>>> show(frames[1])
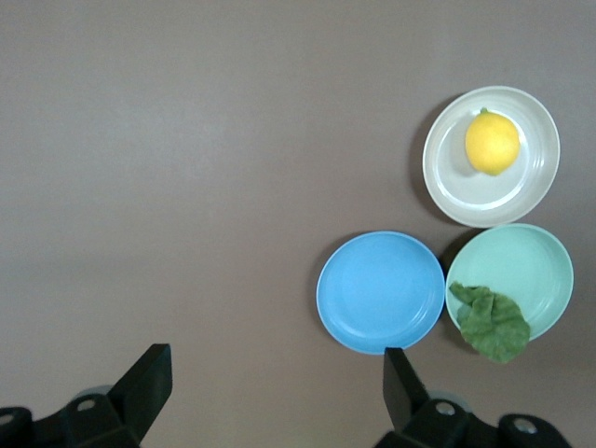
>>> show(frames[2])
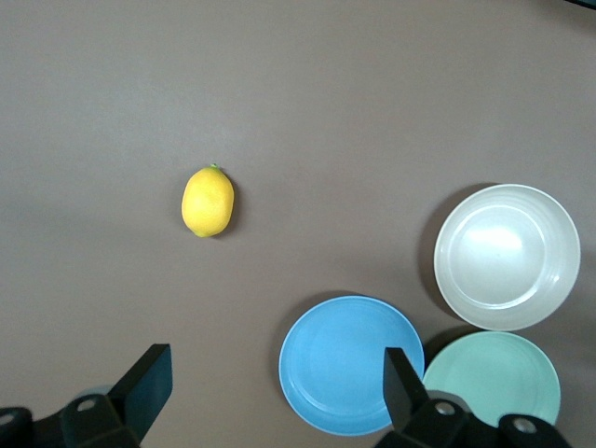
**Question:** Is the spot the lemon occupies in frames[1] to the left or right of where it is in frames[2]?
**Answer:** Right.

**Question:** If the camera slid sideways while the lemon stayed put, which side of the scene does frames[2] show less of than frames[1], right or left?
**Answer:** Left.

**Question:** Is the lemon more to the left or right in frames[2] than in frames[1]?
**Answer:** Left.

